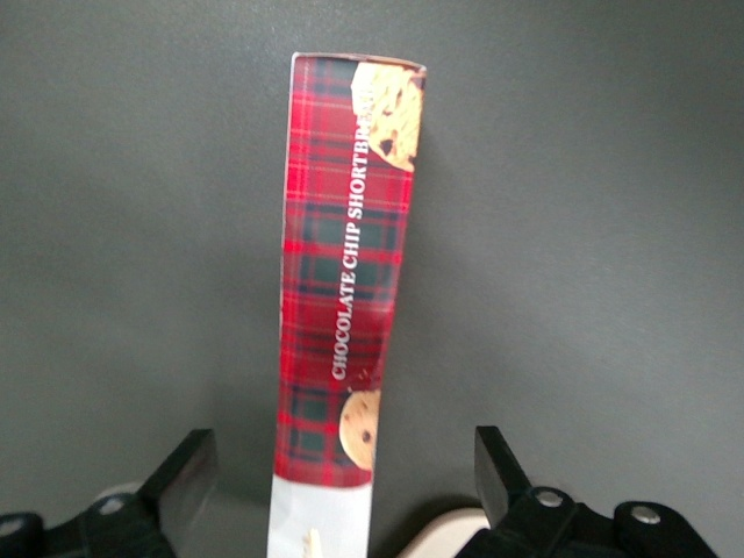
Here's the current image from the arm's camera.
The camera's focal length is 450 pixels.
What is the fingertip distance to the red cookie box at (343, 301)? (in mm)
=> 50 mm
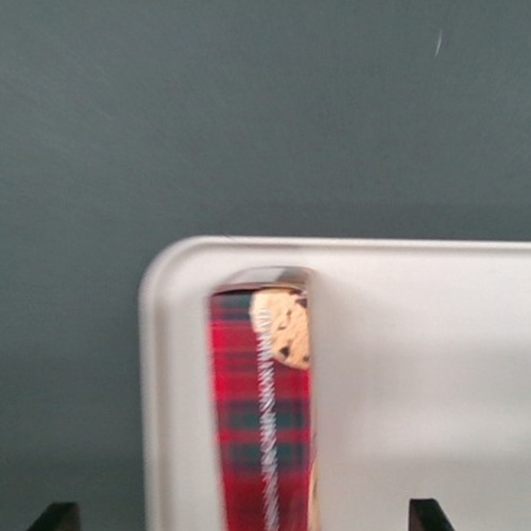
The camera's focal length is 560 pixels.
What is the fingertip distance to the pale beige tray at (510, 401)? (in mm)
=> 179 mm
